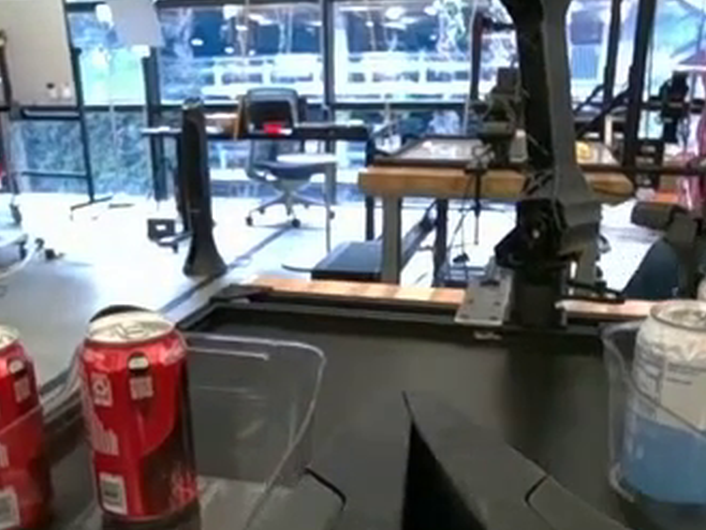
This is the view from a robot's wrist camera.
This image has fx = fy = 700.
(1) In this image, is the spot at (591, 290) over 170 centimetres away from the camera? True or false?
Solution: false
(2) Estimate the distance between the camera and the spot at (200, 5).
Solution: approximately 470 centimetres
(3) For this image, determine the depth of the spot at (82, 438).
Solution: approximately 52 centimetres
(4) Please report the distance between the lens and the spot at (43, 116).
Solution: approximately 471 centimetres
